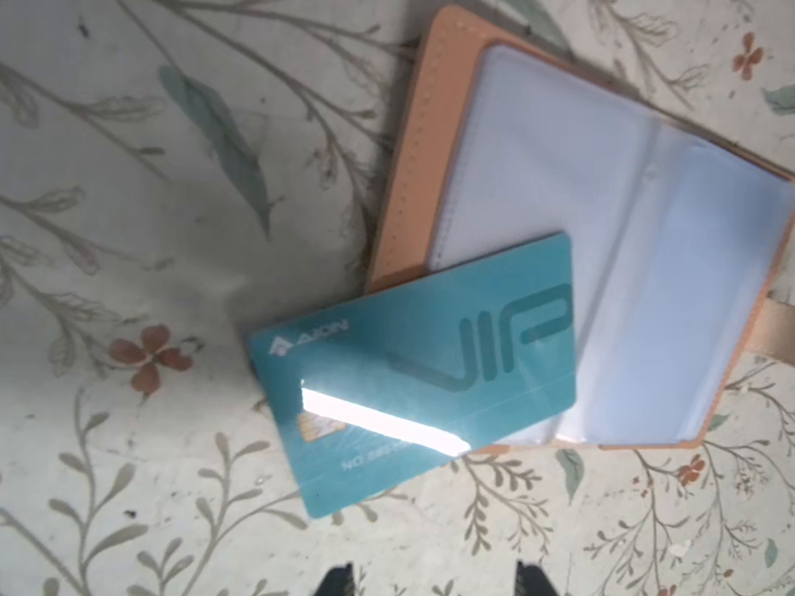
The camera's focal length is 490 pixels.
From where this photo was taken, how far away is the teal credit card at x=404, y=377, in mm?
around 127 mm
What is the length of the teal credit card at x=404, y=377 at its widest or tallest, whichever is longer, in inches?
around 3.3 in
